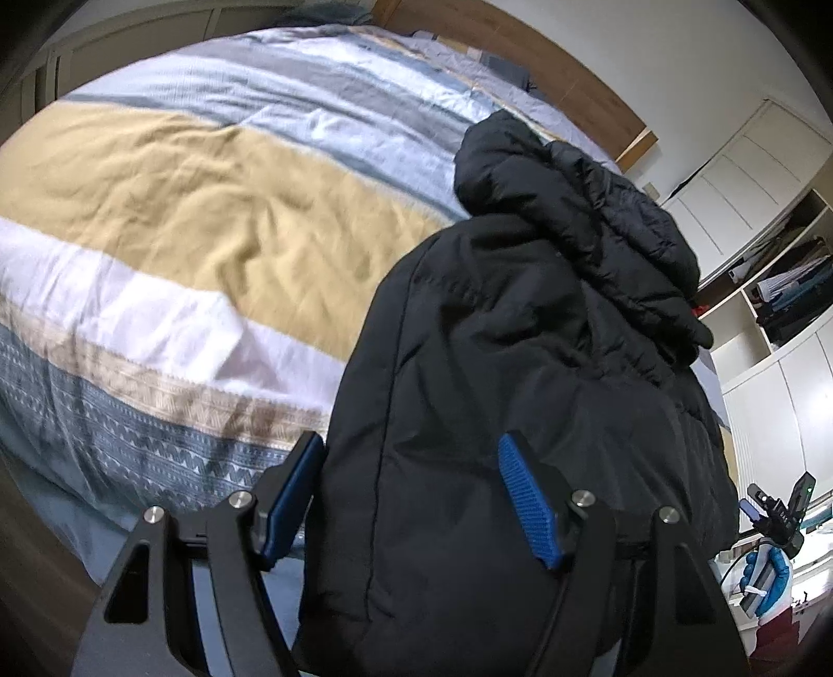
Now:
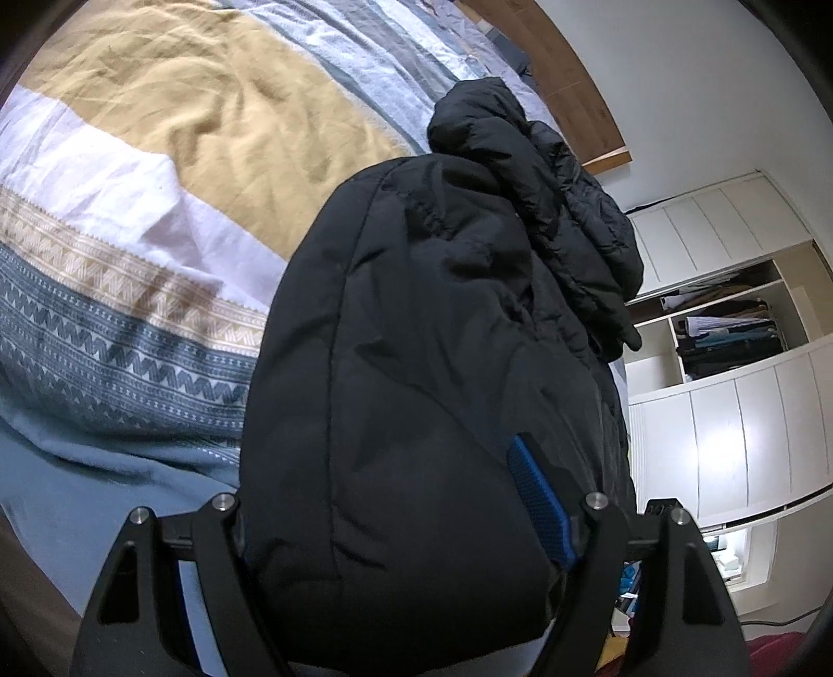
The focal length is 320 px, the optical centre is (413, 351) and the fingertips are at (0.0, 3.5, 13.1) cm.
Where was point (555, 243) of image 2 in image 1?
[603, 268]
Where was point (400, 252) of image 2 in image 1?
[439, 341]
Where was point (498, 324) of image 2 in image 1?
[552, 377]
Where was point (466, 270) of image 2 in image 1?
[510, 335]
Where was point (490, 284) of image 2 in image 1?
[537, 341]
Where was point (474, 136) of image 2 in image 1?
[497, 186]
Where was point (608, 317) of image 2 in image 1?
[672, 324]
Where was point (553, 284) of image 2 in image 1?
[611, 310]
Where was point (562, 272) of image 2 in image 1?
[617, 295]
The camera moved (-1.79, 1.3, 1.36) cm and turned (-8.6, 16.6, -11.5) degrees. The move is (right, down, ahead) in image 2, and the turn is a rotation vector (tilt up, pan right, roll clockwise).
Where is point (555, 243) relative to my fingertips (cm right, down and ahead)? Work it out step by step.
In image 1: (603, 268)
Lens distortion: too large to triangulate
Depth ≈ 25.8 cm
Right of the camera ≈ 12.9 cm
Down from the camera ≈ -9.8 cm
From the fingertips = (right, down, depth) − fingertips = (12.9, -9.8, 25.8) − (0.0, 3.5, 13.1) = (12.9, -13.3, 12.7) cm
Between the fingers? no
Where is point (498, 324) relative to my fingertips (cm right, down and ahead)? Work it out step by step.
In image 1: (552, 377)
Lens distortion: too large to triangulate
Depth ≈ 15.3 cm
Right of the camera = (x − centre x) × depth ÷ focal length = (498 − 413) × 15.3 ÷ 320 = 4.1 cm
Down from the camera = (y − centre y) × depth ÷ focal length = (324 − 351) × 15.3 ÷ 320 = -1.3 cm
From the fingertips = (right, down, depth) − fingertips = (4.1, -1.3, 15.3) − (0.0, 3.5, 13.1) = (4.1, -4.8, 2.2) cm
Between the fingers? no
